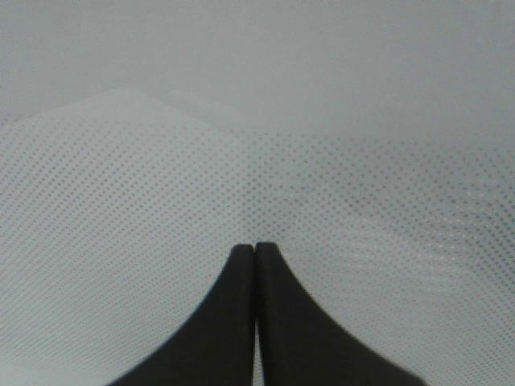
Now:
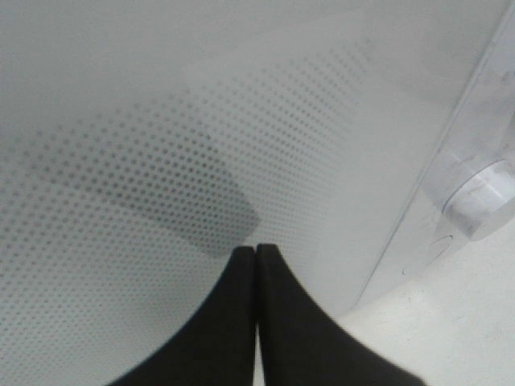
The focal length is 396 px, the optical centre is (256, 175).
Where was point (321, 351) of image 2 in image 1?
on the gripper
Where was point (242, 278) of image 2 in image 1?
on the gripper
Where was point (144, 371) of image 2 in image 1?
on the gripper
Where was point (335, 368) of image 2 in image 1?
on the gripper
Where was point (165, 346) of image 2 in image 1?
on the gripper
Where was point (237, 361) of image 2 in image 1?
on the gripper
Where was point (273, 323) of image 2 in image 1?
on the gripper
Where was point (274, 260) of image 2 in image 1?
on the gripper
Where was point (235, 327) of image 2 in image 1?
on the gripper
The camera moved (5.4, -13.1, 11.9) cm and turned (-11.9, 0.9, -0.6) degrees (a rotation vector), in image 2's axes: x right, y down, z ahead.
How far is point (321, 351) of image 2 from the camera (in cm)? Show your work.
In image 1: it moves with the camera, so can't triangulate
Depth by eye ≈ 6.6 cm
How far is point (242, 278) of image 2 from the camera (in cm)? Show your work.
In image 1: it moves with the camera, so can't triangulate
Depth by eye ≈ 9.5 cm
